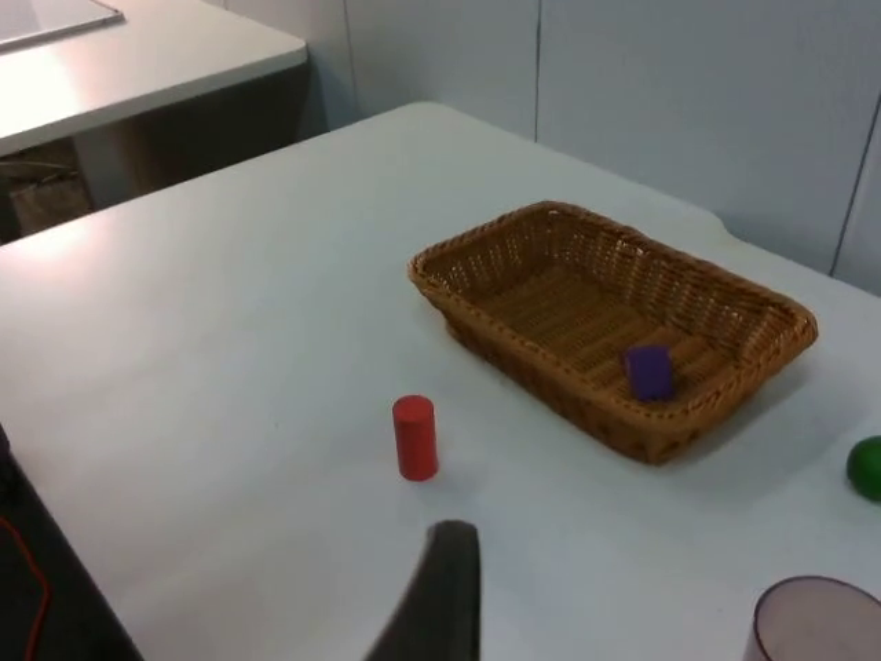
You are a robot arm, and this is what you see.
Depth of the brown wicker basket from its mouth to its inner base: 5.7 cm
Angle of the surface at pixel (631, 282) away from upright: 14 deg
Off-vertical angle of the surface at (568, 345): 89 deg
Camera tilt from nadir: 54 deg
